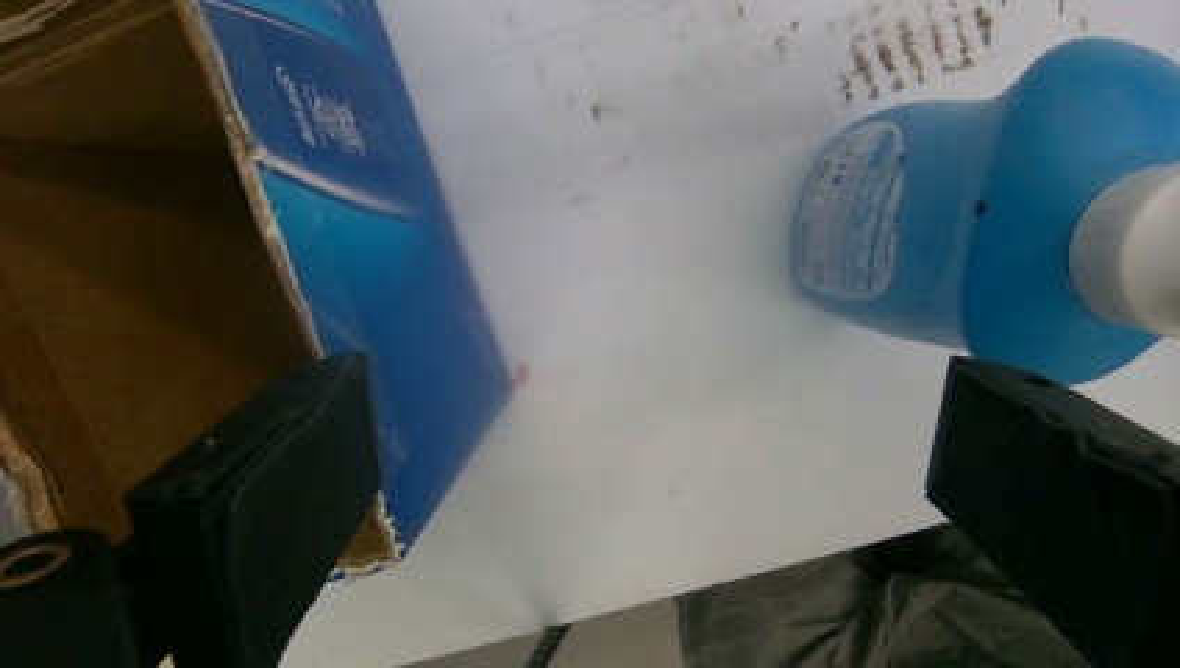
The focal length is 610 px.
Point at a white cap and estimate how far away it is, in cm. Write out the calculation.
Position in the image: (1125, 246)
Edges: (1124, 176), (1124, 324)
Size in the image = 324 - 176 = 148 px
Physical size ≈ 2.9 cm
Distance from the camera = focal length * physical size / size in the image = 610 * 2.9 / 148 = 12.0 cm
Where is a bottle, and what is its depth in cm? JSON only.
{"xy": [989, 221], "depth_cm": 14.0}
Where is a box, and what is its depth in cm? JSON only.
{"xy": [165, 307], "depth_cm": 22.5}
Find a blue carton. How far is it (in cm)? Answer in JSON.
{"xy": [301, 65], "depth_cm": 17.9}
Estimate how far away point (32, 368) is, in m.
0.171
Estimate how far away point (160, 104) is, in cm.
20.4
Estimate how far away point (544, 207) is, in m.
0.298
